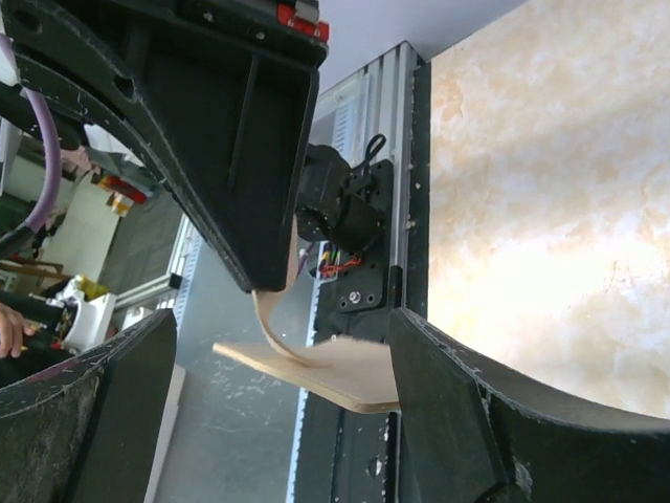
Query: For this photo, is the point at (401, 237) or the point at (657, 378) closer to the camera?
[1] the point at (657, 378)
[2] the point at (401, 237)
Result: [1]
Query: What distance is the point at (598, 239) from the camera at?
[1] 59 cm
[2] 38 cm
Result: [2]
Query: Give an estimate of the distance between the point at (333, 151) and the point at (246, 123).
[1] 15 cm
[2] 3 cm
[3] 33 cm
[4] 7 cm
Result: [3]
